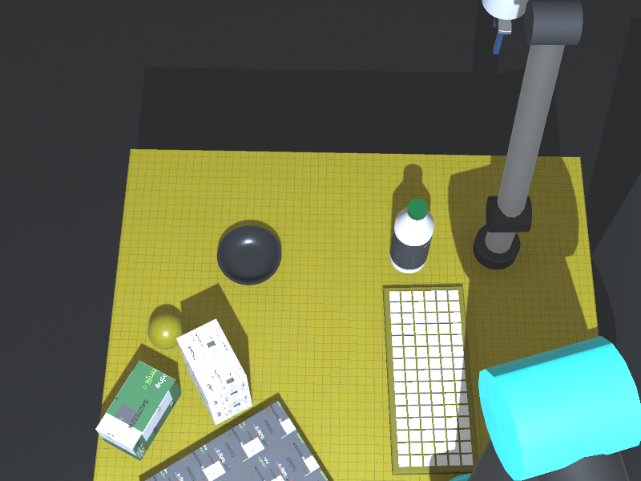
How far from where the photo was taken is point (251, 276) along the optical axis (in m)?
1.673

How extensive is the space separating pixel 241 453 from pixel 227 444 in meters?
0.025

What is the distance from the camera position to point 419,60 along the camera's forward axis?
278.6 cm

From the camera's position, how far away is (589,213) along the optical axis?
8.498 ft

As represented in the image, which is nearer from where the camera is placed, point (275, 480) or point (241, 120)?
point (275, 480)

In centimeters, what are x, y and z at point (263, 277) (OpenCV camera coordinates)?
(-9.3, 6.1, 166.4)

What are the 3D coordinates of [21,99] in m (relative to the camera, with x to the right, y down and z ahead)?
(-0.798, -0.375, 2.727)

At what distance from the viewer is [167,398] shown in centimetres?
153.2

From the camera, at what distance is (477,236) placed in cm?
167.3

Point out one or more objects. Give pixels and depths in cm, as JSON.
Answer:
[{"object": "bowl", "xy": [249, 255], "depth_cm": 168.9}, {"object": "box", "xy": [139, 410], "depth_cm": 150.5}]

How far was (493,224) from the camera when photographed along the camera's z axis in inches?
61.19

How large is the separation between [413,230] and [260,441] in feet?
1.287

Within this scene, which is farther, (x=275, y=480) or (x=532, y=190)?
(x=532, y=190)

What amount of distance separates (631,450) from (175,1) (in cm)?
174.9

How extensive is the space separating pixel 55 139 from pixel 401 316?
1.382 meters

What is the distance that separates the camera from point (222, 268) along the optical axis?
1649 mm

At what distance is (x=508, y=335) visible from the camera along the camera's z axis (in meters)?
1.636

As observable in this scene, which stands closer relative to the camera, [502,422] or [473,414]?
[502,422]
